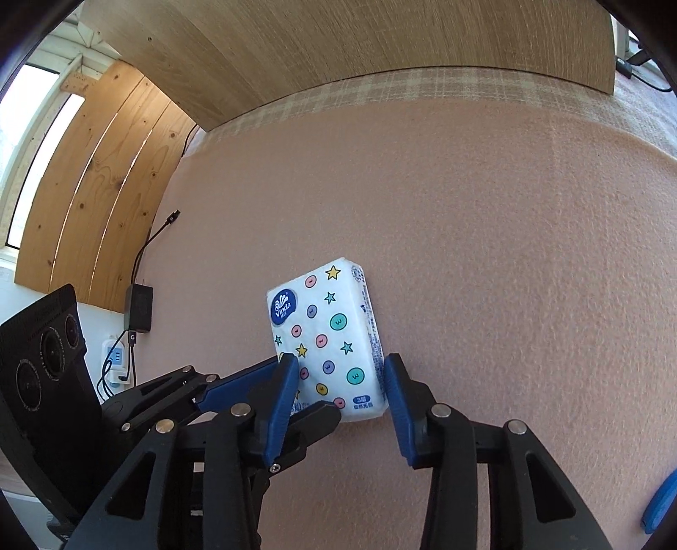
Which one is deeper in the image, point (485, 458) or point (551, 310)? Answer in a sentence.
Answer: When point (551, 310) and point (485, 458) are compared by camera distance, the farther is point (551, 310).
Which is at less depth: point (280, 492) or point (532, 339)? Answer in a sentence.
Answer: Depth-wise, of point (280, 492) and point (532, 339), the nearer is point (532, 339).
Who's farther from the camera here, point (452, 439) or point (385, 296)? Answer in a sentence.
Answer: When point (452, 439) and point (385, 296) are compared by camera distance, the farther is point (385, 296).
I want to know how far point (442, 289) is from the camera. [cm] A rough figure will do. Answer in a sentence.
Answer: Measured from the camera, point (442, 289) is 12 centimeters away.
